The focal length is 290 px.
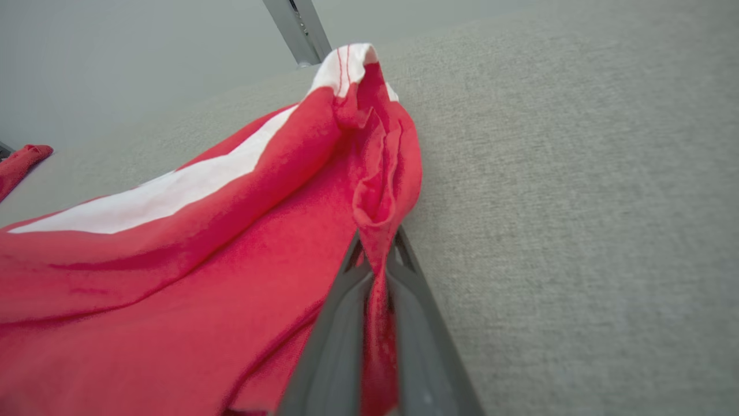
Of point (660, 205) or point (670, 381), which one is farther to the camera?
point (660, 205)

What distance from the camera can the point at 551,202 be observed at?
0.11 m

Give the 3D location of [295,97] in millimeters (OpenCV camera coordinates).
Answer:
(-57, -84, 220)

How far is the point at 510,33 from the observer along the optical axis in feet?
0.61

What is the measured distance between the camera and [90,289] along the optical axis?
130 millimetres

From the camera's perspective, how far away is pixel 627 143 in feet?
0.38

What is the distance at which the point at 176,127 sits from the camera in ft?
0.84

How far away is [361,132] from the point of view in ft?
0.43

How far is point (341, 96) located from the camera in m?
0.12

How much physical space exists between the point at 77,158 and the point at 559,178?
1.463ft

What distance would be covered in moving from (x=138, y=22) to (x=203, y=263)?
61.9 cm

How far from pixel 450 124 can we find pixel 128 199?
175 millimetres

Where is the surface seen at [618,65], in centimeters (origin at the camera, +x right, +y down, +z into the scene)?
(12.8, -7.3, 14.1)

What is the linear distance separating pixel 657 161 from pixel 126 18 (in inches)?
29.51

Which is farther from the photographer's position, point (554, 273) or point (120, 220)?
point (120, 220)

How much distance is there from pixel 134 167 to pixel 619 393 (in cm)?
31.8

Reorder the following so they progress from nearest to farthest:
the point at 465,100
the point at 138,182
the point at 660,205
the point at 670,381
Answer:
the point at 670,381, the point at 660,205, the point at 465,100, the point at 138,182

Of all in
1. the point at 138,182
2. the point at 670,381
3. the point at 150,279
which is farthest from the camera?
the point at 138,182

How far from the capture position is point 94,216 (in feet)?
0.48

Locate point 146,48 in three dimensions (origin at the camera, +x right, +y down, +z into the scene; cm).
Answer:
(-43.5, -30.8, 53.8)

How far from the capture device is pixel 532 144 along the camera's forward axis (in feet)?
0.42

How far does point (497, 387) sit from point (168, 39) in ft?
2.32

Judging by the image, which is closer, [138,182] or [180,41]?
[138,182]
